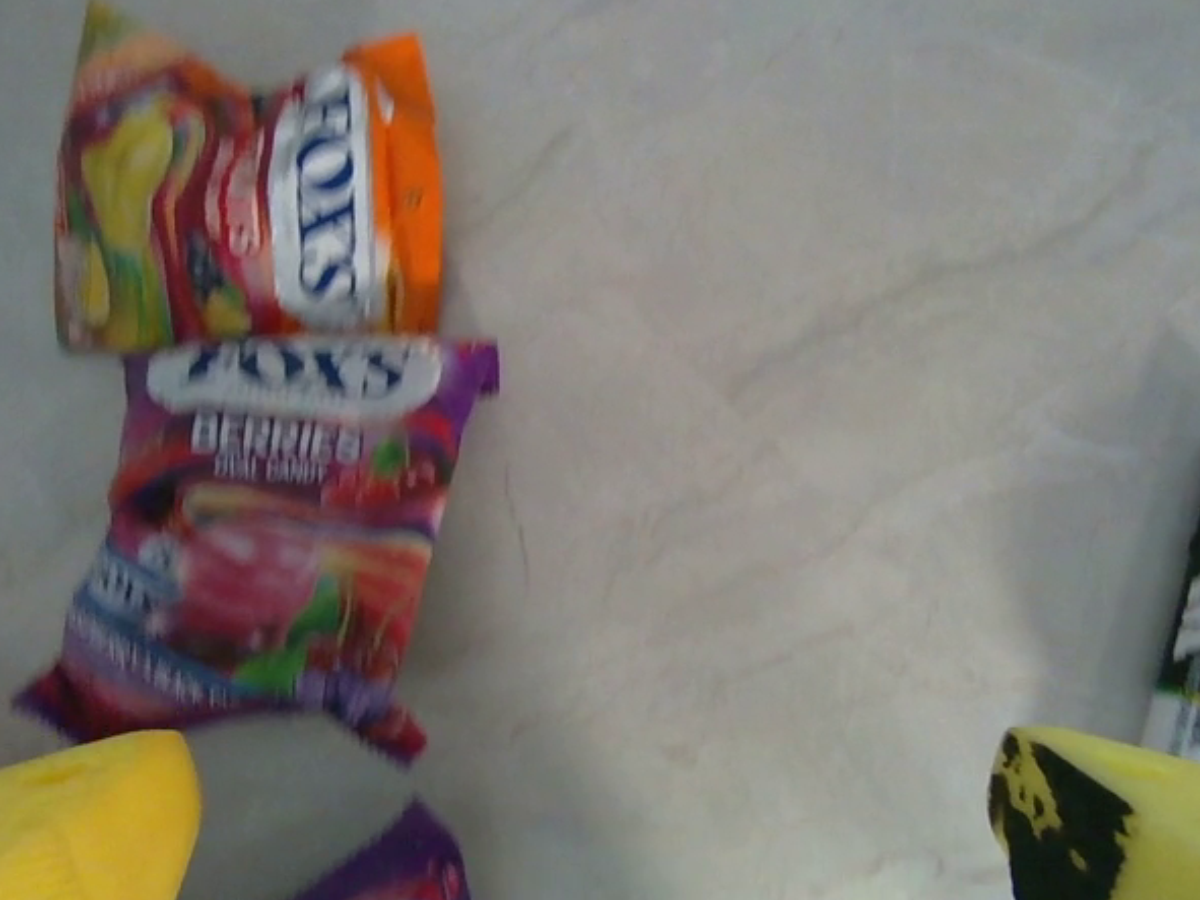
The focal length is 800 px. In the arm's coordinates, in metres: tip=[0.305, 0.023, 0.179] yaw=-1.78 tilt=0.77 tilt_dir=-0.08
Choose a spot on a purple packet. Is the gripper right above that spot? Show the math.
Purple packet: at (396, 898)
Where the gripper would land: (657, 740)
Offset right in the picture: about -0.075 m
Offset up in the picture: about -0.042 m
Picture right, in the arm's axes = (cos(yaw), sin(yaw)) = (cos(-1.78), sin(-1.78)) = (-0.208, -0.978)
Picture up, in the arm's axes = (-sin(yaw), cos(yaw)) = (0.978, -0.208)
Move = offset right * picture right + offset up * picture up = -0.075 * (-0.208, -0.978) + (-0.042) * (0.978, -0.208) = (-0.025, 0.082) m
New position = tip + move = (0.305, 0.023) + (-0.025, 0.082) = (0.280, 0.105) m
Length of the move = sqrt((-0.025)^2 + 0.082^2) = 0.086 m
Lined up (within 0.02 m)? 0.086 >= 0.02, so no
